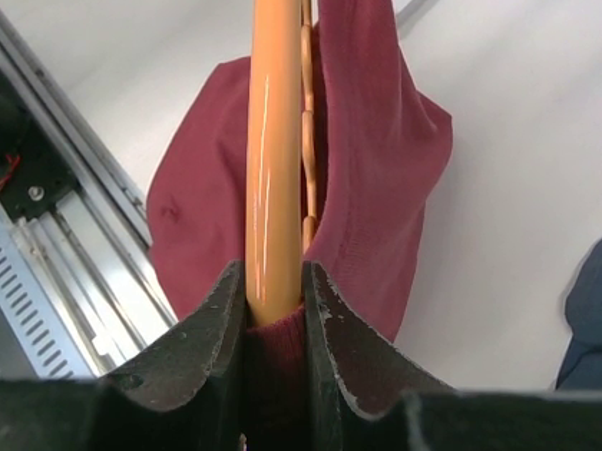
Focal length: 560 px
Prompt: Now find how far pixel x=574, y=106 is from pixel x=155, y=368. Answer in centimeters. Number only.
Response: 45.0

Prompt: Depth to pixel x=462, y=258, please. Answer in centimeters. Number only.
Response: 42.5

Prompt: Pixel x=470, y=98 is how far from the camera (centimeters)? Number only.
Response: 46.4

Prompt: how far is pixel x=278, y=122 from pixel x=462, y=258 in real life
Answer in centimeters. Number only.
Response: 33.2

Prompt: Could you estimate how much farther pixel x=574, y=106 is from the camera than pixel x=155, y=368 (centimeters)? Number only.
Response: 36.4

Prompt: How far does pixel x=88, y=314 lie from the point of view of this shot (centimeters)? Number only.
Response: 47.0

